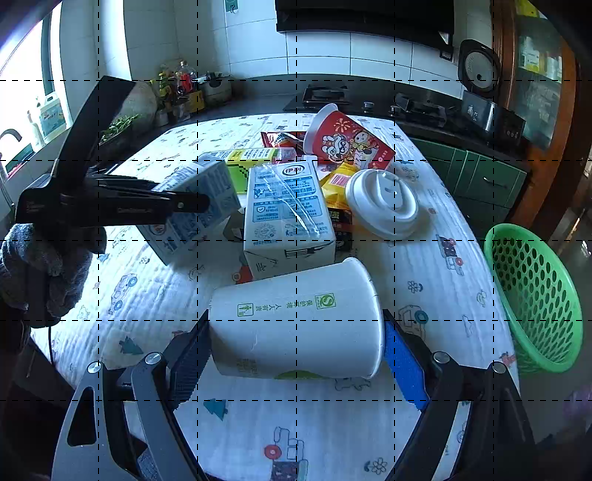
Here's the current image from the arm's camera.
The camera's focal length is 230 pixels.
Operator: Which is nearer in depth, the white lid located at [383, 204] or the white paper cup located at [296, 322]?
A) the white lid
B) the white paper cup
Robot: B)
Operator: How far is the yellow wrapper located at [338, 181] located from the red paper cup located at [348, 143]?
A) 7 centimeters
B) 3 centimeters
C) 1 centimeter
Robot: A)
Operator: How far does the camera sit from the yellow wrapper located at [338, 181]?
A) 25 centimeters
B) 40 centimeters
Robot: A)
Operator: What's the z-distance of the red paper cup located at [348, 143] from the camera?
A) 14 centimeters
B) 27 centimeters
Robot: B)
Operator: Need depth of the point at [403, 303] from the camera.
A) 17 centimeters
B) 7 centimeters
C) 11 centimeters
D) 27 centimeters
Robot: A)
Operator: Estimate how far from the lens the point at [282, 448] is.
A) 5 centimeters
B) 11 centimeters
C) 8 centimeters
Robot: B)
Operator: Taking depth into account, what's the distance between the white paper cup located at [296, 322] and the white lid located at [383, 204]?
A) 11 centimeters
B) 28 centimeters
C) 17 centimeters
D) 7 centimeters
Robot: C)
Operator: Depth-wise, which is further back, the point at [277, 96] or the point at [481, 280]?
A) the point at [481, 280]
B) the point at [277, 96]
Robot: B)
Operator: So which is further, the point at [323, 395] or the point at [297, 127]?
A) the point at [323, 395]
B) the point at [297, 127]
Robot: B)
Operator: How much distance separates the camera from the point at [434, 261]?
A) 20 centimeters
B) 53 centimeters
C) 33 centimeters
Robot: A)
